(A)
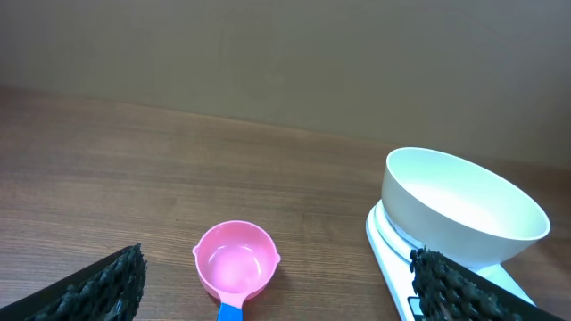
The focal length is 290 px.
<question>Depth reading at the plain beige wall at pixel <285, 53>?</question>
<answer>About 553 mm.</answer>
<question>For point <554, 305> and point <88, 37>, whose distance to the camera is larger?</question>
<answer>Point <88, 37>, I'd say.</answer>
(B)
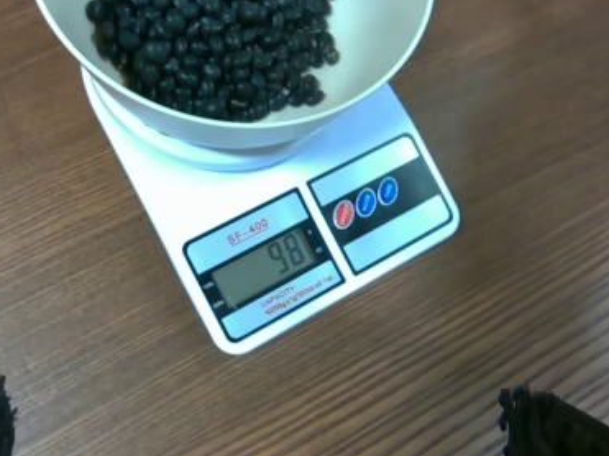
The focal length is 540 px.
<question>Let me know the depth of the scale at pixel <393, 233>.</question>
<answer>290 mm or so.</answer>
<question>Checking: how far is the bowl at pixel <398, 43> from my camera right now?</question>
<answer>The depth is 229 mm.</answer>
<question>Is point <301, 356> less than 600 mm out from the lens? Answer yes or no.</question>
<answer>yes</answer>
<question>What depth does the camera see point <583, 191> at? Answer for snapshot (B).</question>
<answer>Point <583, 191> sits about 342 mm away.</answer>
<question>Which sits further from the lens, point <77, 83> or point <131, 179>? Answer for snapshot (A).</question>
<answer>That would be point <77, 83>.</answer>
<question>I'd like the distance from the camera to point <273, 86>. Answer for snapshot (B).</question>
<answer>Maybe 265 mm.</answer>
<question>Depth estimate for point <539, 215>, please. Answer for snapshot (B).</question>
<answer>About 331 mm from the camera.</answer>
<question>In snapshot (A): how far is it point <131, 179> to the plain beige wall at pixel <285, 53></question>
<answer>About 353 mm, straight-line.</answer>
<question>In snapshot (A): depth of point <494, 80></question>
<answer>It's about 606 mm away.</answer>
